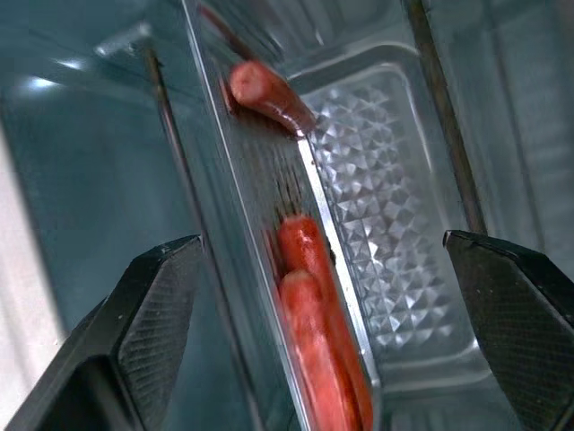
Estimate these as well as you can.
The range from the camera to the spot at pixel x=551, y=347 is 6.2 cm.
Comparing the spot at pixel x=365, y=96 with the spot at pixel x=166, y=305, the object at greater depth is the spot at pixel x=365, y=96.
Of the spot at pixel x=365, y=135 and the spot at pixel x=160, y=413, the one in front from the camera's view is the spot at pixel x=160, y=413.
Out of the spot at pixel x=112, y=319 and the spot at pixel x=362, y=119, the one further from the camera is the spot at pixel x=362, y=119.
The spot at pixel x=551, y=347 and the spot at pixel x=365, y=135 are 28.4 cm apart.
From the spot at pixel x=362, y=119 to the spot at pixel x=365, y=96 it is 2.1 cm.
